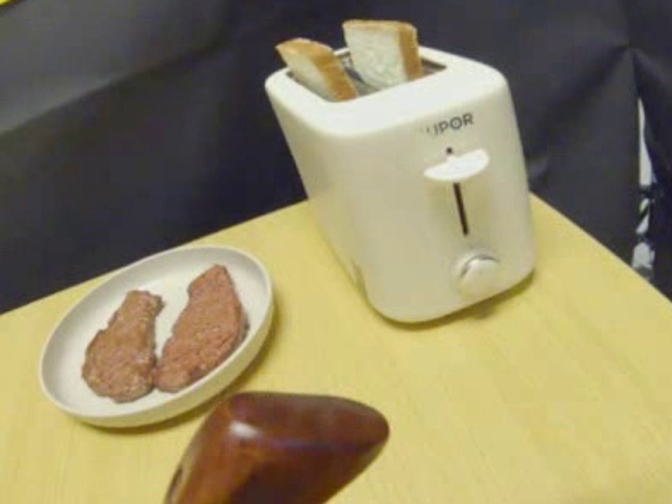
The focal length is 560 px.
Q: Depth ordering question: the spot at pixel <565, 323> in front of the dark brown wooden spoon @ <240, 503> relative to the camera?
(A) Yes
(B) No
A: (B) No
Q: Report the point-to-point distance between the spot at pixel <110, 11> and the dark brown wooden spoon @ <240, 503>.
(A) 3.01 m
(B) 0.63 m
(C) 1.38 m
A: (B) 0.63 m
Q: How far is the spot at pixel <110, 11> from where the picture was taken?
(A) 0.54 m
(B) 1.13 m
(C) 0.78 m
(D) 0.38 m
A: (A) 0.54 m
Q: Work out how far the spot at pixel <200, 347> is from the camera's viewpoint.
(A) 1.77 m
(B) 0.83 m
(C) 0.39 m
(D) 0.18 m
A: (C) 0.39 m
